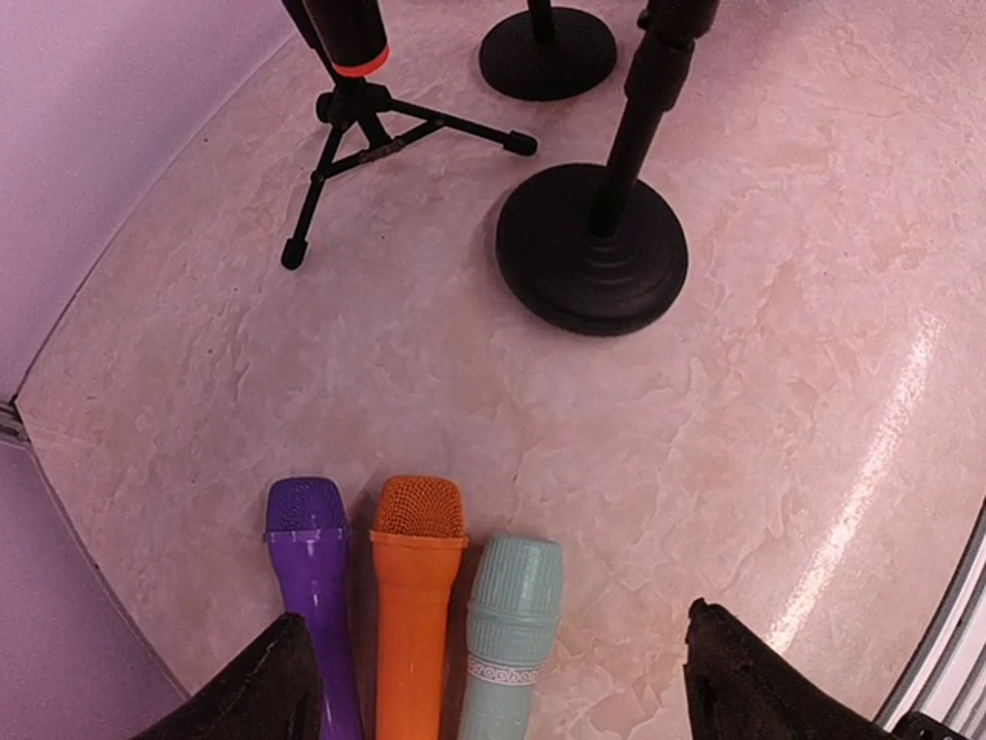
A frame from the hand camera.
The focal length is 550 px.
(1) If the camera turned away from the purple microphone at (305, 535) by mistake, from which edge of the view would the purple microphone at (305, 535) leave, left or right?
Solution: left
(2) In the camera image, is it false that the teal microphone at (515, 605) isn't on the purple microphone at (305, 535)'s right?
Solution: yes
